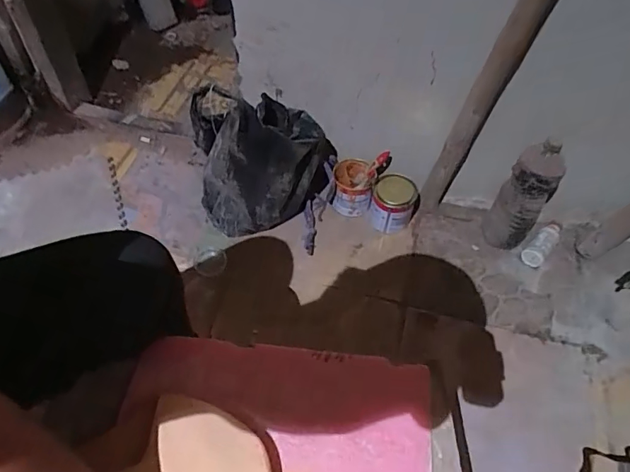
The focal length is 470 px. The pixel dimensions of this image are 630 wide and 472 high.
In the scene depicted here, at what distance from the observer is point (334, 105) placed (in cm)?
110.0

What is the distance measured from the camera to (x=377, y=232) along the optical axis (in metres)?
1.190

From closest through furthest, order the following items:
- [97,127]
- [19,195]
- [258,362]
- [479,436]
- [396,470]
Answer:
[396,470], [258,362], [479,436], [19,195], [97,127]

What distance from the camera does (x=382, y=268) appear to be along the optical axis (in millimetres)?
1106

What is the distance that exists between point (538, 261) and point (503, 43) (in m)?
0.514

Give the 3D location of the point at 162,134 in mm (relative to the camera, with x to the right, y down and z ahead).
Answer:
(-424, -283, 1325)

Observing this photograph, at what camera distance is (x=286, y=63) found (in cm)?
105.4

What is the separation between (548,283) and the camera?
1.113 meters

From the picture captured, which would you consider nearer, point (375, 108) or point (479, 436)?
point (479, 436)

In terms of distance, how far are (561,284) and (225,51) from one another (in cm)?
128.1

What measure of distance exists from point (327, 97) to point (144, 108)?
0.644m

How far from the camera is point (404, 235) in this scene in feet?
3.929

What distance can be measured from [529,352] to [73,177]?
1.183m

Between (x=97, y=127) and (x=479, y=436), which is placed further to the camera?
(x=97, y=127)

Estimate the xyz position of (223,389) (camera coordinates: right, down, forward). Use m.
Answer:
(-0.101, 0.170, 0.525)

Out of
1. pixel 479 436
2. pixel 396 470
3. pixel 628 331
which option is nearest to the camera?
pixel 396 470

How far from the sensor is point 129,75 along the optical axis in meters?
1.474

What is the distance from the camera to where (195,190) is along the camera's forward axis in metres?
1.233

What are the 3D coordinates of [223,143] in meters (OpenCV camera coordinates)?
(-0.189, -0.191, 0.982)

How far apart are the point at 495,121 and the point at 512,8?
1.004 ft

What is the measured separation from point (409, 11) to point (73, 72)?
999 millimetres

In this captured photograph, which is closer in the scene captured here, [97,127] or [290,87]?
[290,87]

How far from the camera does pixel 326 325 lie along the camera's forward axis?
1048mm
